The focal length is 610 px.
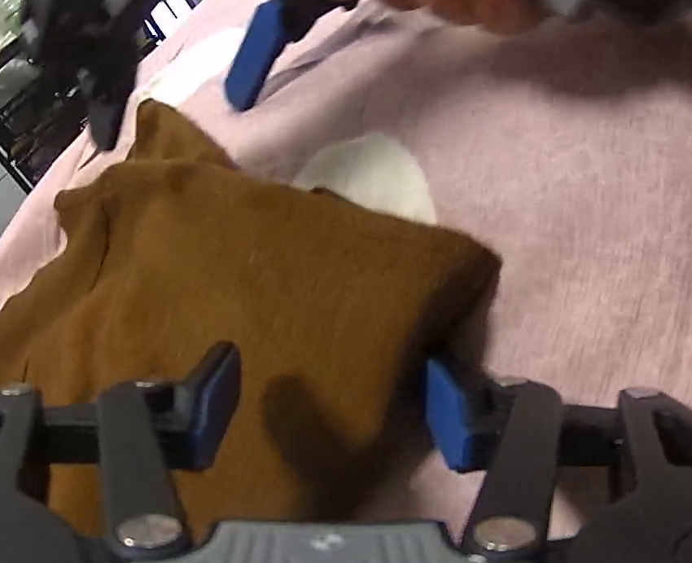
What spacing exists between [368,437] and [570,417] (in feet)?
0.16

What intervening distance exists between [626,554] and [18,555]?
0.211ft

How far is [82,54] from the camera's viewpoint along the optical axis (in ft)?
0.54

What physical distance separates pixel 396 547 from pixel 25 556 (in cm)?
4.0

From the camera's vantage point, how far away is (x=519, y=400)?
96 millimetres

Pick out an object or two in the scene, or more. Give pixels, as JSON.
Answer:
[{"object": "brown garment", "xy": [238, 290]}, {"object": "pink bedspread", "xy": [686, 257]}]

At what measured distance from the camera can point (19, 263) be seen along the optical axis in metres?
0.32

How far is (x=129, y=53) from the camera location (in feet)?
0.58

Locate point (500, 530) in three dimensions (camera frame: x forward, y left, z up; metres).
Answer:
(0.063, -0.017, -0.028)

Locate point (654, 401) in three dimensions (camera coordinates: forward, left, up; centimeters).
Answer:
(9.2, -5.2, -2.2)

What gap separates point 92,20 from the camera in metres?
0.16

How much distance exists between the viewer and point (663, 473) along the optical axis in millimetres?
69

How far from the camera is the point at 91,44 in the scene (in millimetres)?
164

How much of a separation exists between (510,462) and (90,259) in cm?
23.0

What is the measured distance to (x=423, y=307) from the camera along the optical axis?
0.461 feet
